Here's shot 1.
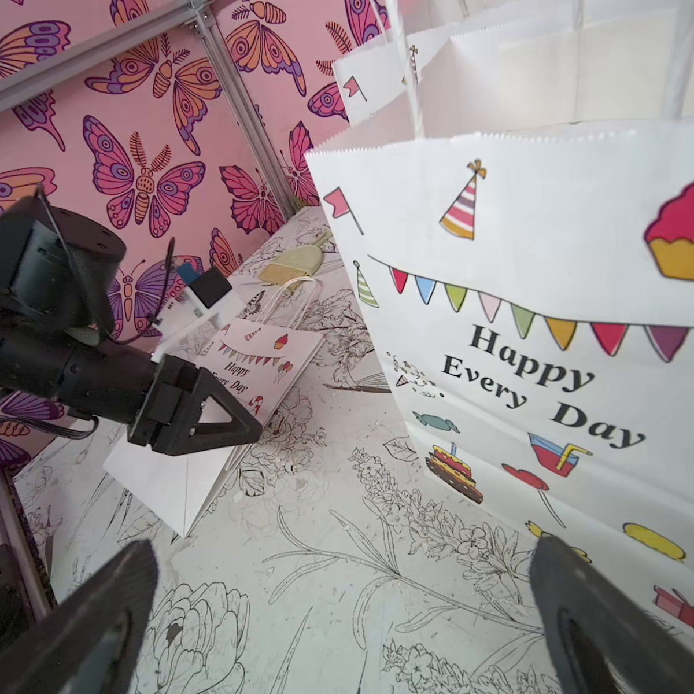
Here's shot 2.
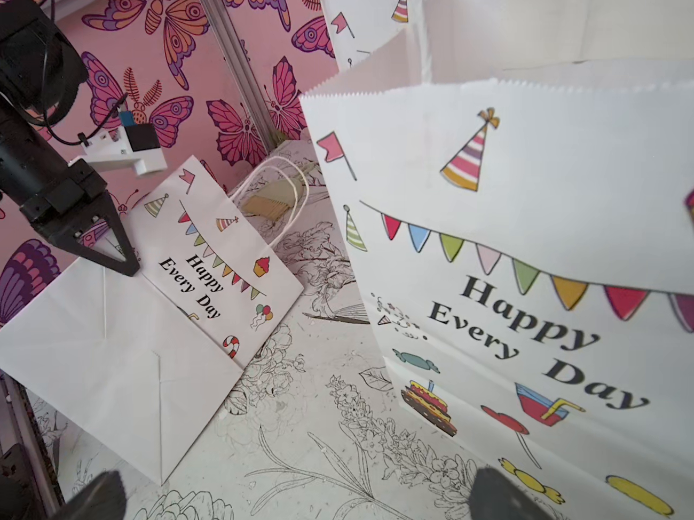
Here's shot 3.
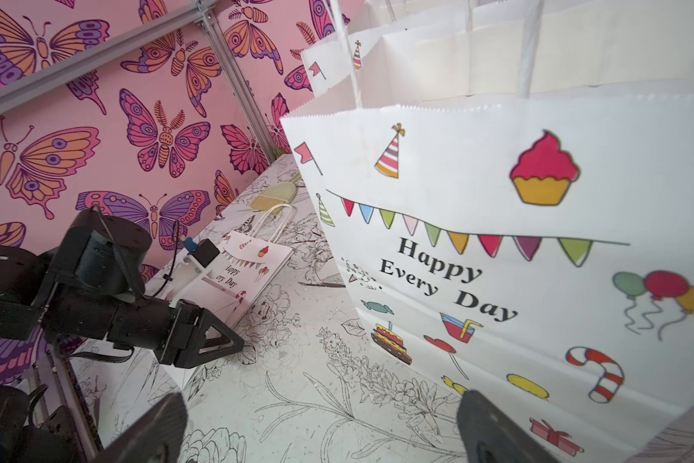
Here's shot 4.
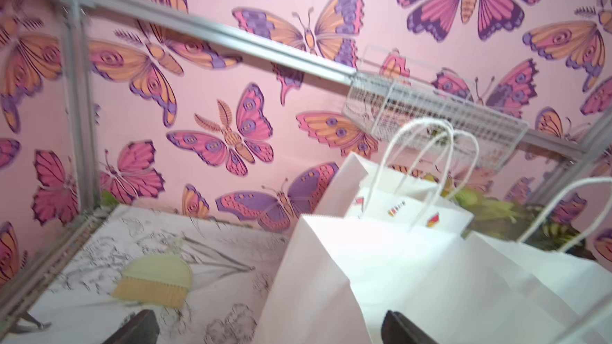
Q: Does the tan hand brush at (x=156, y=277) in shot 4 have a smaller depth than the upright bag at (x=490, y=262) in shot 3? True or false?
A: False.
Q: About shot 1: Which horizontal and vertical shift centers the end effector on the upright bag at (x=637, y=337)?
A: 95 mm right, then 33 mm up.
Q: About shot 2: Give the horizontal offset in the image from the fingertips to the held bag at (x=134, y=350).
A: 171 mm left.
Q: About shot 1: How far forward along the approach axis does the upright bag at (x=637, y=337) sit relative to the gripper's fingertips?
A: 51 mm.
